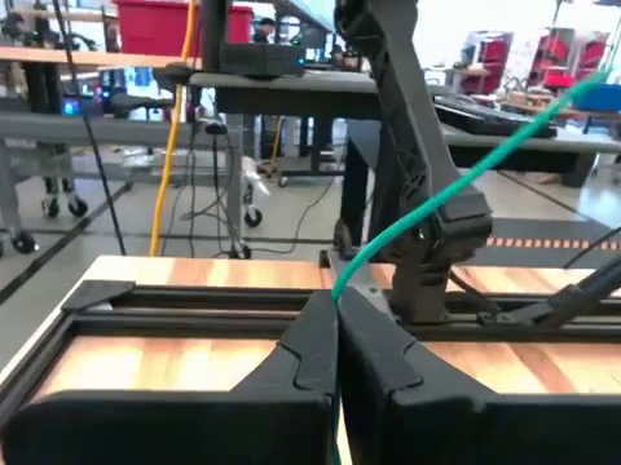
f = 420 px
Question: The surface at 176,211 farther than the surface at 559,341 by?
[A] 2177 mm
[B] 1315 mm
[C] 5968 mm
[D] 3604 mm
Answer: A

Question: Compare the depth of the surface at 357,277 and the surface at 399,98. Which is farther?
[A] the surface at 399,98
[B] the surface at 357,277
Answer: B

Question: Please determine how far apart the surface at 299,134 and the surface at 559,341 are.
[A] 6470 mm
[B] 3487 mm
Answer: B

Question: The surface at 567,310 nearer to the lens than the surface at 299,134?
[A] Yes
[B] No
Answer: A

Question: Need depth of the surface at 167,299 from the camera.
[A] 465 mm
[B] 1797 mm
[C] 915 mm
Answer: A

